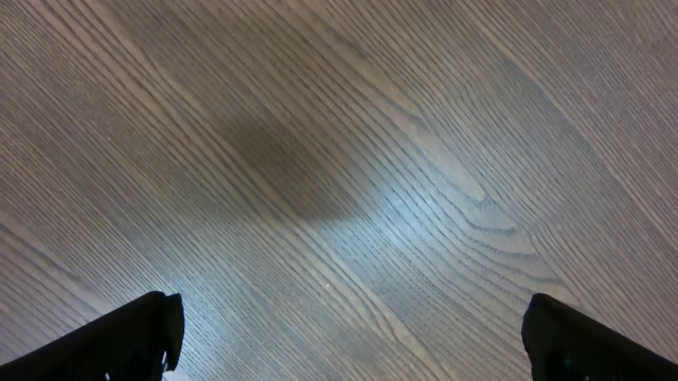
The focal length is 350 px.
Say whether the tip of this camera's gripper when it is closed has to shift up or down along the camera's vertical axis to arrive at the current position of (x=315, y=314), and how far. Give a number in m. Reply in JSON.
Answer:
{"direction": "down", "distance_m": 0.068}

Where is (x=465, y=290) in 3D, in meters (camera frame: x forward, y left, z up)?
(0.289, -0.105, -0.083)

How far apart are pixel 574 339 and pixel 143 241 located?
28.3 cm

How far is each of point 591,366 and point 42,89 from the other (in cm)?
34.4

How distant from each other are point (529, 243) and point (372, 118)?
0.555 ft

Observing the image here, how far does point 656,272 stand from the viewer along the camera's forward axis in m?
0.30

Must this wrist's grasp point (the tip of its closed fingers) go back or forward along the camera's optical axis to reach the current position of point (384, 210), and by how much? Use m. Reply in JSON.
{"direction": "forward", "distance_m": 0.182}

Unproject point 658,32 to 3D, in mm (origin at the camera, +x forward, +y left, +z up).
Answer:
(275, -256, 129)

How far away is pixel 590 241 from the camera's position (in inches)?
11.45

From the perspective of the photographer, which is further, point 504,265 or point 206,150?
point 504,265

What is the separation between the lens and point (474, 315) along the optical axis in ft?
0.96

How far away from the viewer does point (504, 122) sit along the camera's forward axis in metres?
0.28

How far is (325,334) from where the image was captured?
286 millimetres

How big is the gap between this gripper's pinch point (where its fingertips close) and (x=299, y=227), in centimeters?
18.2

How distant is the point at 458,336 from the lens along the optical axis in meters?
0.29

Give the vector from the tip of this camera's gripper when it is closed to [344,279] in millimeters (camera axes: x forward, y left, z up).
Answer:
(186, -4, -39)

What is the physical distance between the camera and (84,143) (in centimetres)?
25.7

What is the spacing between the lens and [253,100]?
26.2 centimetres

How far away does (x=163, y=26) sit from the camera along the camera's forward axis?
0.25 m

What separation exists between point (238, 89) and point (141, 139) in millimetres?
83

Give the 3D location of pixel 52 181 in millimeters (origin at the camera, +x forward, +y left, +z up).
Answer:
(259, 219, 8)

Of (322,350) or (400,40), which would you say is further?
(322,350)

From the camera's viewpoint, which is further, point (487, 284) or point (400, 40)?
point (487, 284)

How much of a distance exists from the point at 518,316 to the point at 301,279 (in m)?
0.19

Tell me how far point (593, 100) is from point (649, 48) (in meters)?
0.06
